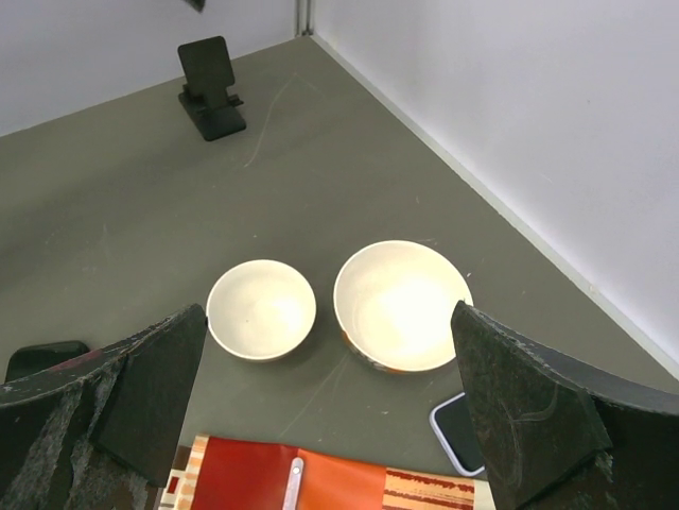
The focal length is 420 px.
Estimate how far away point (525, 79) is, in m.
0.533
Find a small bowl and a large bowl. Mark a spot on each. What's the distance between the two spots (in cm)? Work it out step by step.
Small bowl: pixel (261, 309), depth: about 49.3 cm
Large bowl: pixel (403, 306), depth: about 51.3 cm
Offset in the image plane: about 17.1 cm
Depth offset = 51.3 - 49.3 = 2.0 cm
Straight-line distance = sqrt(offset in the image plane^2 + depth offset^2) = sqrt(17.1^2 + 2.0^2) = 17.2 cm
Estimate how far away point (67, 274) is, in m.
0.503
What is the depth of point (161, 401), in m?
0.112
